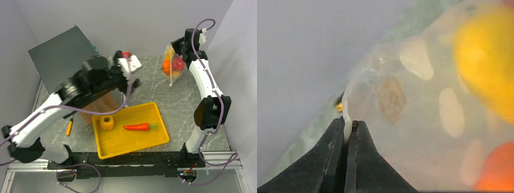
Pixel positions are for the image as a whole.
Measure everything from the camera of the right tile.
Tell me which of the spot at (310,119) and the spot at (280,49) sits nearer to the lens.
The spot at (280,49), by the look of it.
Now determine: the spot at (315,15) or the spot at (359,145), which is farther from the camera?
Probably the spot at (315,15).
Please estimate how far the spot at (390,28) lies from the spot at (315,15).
I'd say 0.117 meters.
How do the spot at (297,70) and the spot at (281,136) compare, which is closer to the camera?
That's the spot at (297,70).
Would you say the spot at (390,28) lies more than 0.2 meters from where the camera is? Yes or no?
Yes
